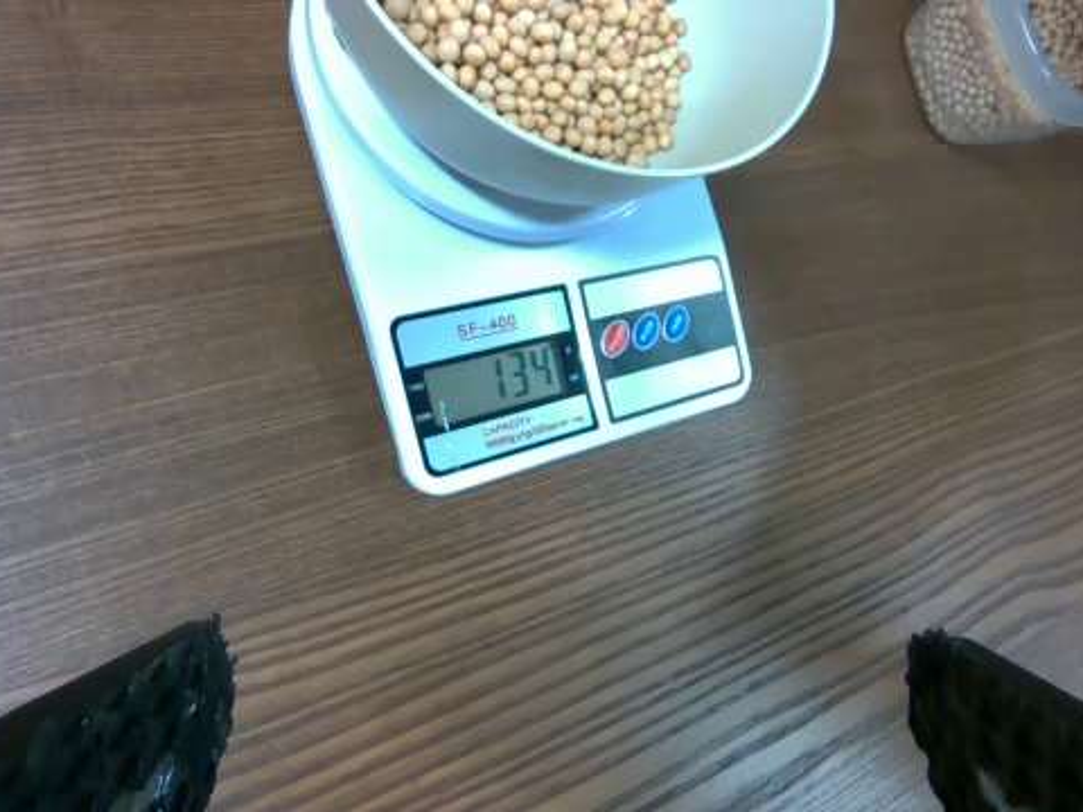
[request] Give the true size of the grey display along its longest axis. Answer in metres. Roughly is fine.
[reply] 0.05m
[request] Give me the depth of the white bowl. Answer in metres. Roughly is fine.
[reply] 0.26m
[request] How wide should I open the fingers to get around the grey display? Answer in metres. Roughly is fine.
[reply] 0.02m
